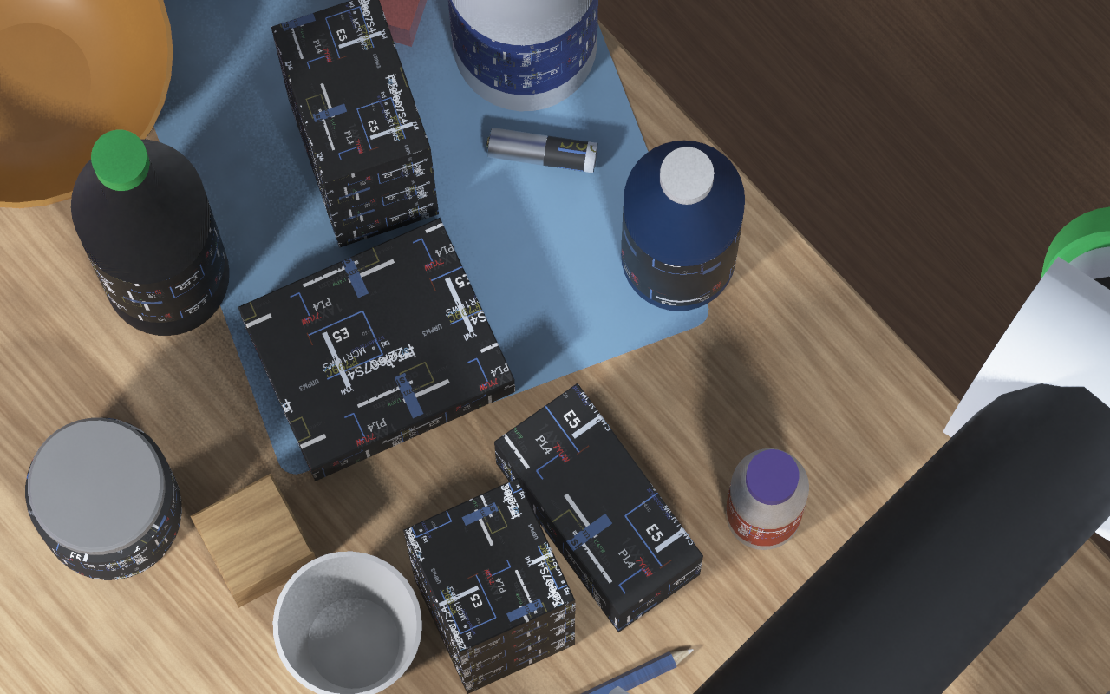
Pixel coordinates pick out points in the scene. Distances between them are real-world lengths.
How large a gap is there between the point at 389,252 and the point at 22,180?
228mm

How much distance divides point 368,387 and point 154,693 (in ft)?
0.725

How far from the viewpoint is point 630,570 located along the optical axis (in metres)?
2.706

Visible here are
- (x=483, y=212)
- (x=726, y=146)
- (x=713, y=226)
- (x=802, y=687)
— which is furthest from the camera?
(x=726, y=146)

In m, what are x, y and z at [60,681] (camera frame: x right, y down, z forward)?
(-0.293, 0.198, 2.773)

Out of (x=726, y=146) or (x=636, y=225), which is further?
(x=726, y=146)

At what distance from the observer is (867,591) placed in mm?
2102

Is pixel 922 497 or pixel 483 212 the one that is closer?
pixel 922 497

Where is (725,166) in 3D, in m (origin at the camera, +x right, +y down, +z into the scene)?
(0.097, -0.103, 2.667)

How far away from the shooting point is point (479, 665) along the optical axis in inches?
105.29

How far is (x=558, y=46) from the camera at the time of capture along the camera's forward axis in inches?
106.62

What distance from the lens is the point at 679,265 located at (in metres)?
2.687

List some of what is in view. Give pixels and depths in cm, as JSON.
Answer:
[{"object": "battery", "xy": [542, 150], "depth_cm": 281.5}, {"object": "bottle", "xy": [767, 499], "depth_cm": 265.9}]

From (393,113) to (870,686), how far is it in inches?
27.26

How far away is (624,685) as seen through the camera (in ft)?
9.058

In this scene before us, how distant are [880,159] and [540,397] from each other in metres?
0.757

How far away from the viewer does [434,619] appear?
2.748 m

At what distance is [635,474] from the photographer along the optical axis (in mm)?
2717
